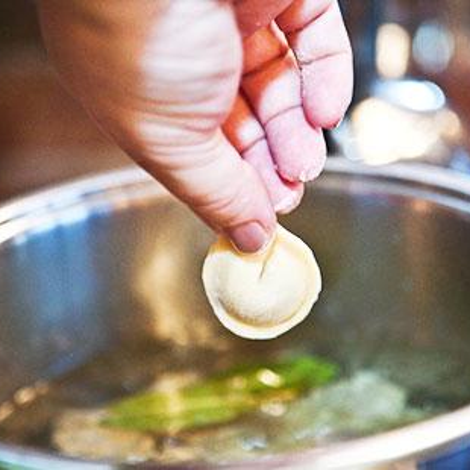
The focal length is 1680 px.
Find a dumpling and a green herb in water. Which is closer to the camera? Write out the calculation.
Dumpling: pixel (261, 285), depth ≈ 50.2 cm
Green herb in water: pixel (220, 396), depth ≈ 61.1 cm
Comparison: 50.2 < 61.1
Closer: dumpling
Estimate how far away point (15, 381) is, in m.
0.595
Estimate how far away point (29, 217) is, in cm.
58.6
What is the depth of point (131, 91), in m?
0.420
